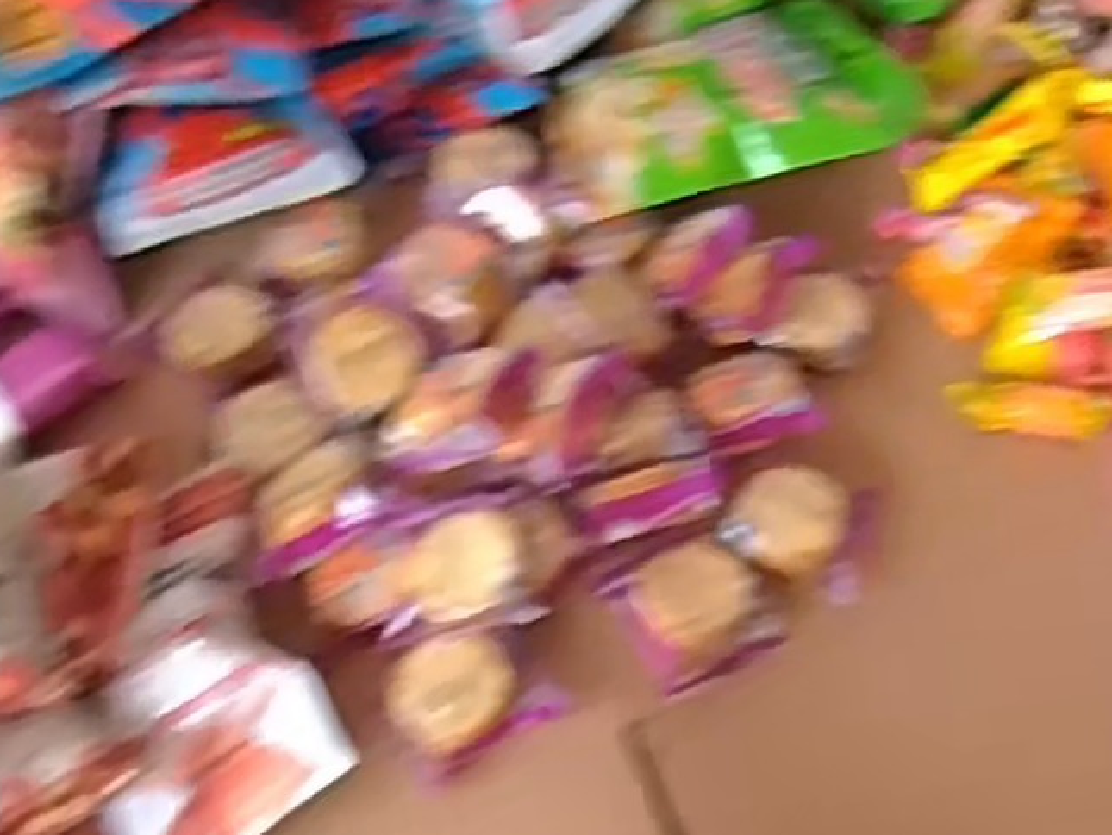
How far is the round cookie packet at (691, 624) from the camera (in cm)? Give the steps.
Endpoints: (637, 654), (764, 575)
Real span ≈ 5.5 cm
Span in the image = √((764 − 637)² + (654 − 575)²) = 150 px
Focal length ≈ 1320 px
Depth = focal length × real span / span in the image = 1320 × 5.5 / 150 = 48.4 cm
